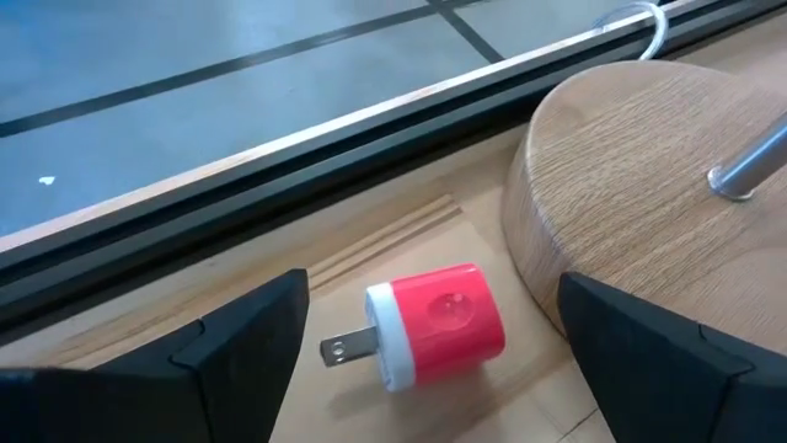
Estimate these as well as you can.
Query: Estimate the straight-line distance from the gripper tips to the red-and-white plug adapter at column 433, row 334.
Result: approx. 1.1 cm
